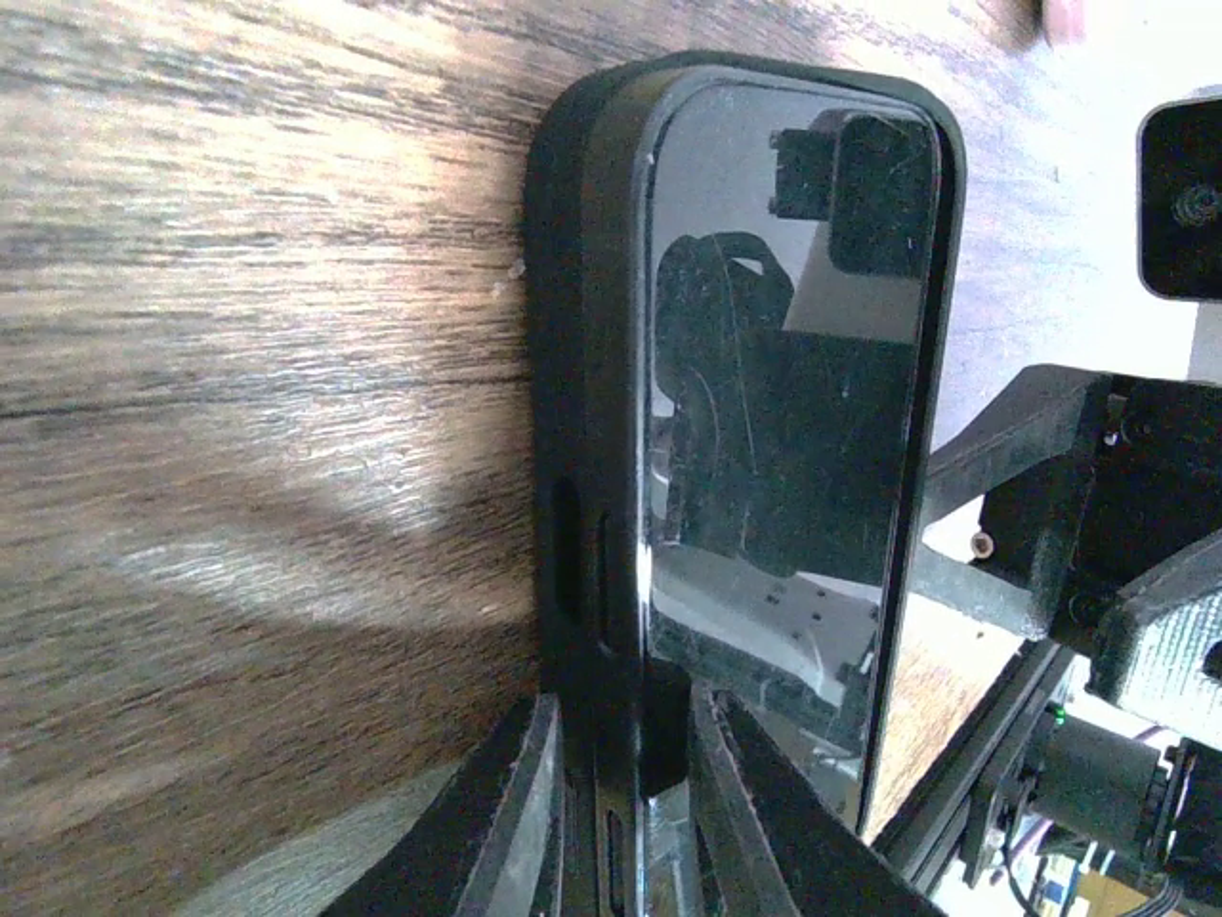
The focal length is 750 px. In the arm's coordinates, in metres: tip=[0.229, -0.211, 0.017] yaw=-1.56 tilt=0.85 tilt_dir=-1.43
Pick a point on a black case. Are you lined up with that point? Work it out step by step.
Black case: at (587, 167)
Going straight down, the gripper lands at: (623, 737)
Offset right in the picture ≈ -0.001 m
Offset up in the picture ≈ 0.068 m
Picture right, in the arm's axes = (cos(yaw), sin(yaw)) = (cos(-1.56), sin(-1.56)) = (0.011, -1.000)
Picture up, in the arm's axes = (-sin(yaw), cos(yaw)) = (1.000, 0.011)
Move = offset right × picture right + offset up × picture up = -0.001 × (0.011, -1.000) + 0.068 × (1.000, 0.011) = (0.068, 0.002) m
New position = tip + move = (0.229, -0.211) + (0.068, 0.002) = (0.297, -0.209) m
Length of the move = √(0.068² + 0.002²) = 0.068 m
Lined up (within 0.02 m)? 0.068 ≥ 0.02, so no
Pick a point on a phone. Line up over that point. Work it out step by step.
Phone: at (745, 218)
Going straight down, the gripper lands at: (623, 737)
Offset right in the picture ≈ 0.016 m
Offset up in the picture ≈ 0.063 m
Picture right, in the arm's axes = (cos(yaw), sin(yaw)) = (cos(-1.56), sin(-1.56)) = (0.011, -1.000)
Picture up, in the arm's axes = (-sin(yaw), cos(yaw)) = (1.000, 0.011)
Move = offset right × picture right + offset up × picture up = 0.016 × (0.011, -1.000) + 0.063 × (1.000, 0.011) = (0.063, -0.015) m
New position = tip + move = (0.229, -0.211) + (0.063, -0.015) = (0.292, -0.226) m
Length of the move = √(0.063² + (-0.015)²) = 0.065 m
Lined up already (within 0.02 m)? 0.065 ≥ 0.02, so no
